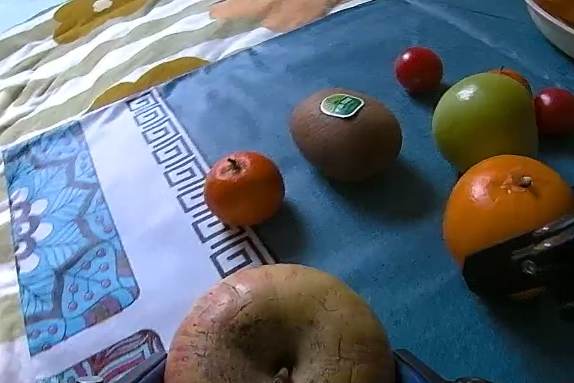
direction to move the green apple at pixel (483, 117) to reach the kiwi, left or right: left
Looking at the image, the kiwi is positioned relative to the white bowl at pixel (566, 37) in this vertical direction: down.
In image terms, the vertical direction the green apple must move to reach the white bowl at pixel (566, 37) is up.
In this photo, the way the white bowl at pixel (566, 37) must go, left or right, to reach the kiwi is left.
